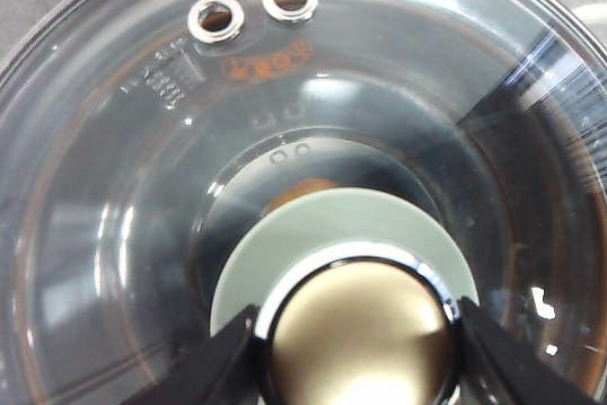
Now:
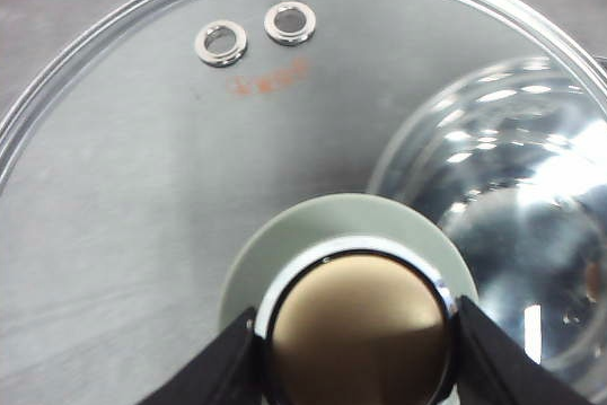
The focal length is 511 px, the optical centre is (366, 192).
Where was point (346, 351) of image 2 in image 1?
moved
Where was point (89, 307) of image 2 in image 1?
out of view
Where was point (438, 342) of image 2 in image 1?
on the gripper
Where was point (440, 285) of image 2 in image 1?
moved
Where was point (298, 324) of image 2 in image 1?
moved
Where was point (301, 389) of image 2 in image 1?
moved
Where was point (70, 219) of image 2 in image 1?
out of view
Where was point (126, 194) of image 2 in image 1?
out of view
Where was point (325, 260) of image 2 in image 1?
moved
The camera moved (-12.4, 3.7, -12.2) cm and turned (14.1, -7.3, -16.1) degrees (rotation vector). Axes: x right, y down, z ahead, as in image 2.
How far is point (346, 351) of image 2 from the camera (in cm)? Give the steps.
Match in image 1: it moved, so can't triangulate
Depth ~ 10.6 cm
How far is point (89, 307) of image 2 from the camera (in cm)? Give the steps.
Match in image 1: out of view, so can't triangulate
Depth ~ 40.0 cm
